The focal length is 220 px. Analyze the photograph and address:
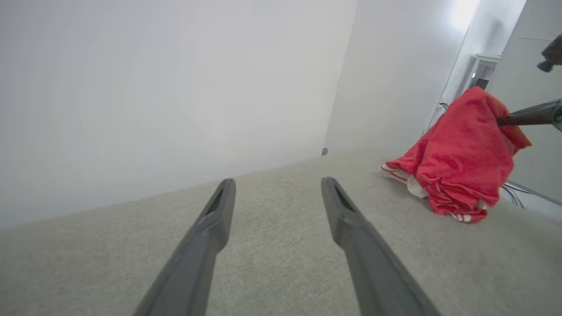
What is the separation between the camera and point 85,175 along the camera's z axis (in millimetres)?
333

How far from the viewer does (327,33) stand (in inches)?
19.95

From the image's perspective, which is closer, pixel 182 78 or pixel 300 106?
pixel 182 78

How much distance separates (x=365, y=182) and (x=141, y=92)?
1.288 feet

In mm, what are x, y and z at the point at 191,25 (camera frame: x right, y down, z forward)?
(-143, -199, 339)

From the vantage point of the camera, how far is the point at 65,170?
1.035 ft

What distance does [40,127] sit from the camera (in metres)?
0.28

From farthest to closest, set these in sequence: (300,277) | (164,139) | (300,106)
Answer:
(300,106) → (164,139) → (300,277)

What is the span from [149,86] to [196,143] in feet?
0.43

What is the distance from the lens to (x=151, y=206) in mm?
259

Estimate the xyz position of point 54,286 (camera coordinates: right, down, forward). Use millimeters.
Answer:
(-185, 113, 161)

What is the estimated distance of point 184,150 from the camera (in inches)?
16.31

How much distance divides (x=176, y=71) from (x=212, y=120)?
0.11 m

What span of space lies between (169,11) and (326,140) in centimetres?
50.3

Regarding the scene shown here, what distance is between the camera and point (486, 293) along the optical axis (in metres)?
0.19

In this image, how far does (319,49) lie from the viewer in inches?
20.22

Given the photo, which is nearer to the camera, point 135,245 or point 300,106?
point 135,245

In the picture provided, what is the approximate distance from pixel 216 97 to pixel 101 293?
0.33 meters

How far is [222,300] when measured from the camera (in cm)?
16.6

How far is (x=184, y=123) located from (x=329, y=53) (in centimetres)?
38.4

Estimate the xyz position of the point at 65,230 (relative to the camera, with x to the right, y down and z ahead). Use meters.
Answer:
(-0.229, 0.086, 0.216)

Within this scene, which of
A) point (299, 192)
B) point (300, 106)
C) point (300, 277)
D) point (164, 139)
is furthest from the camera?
point (300, 106)

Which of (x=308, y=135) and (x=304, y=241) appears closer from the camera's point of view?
(x=304, y=241)
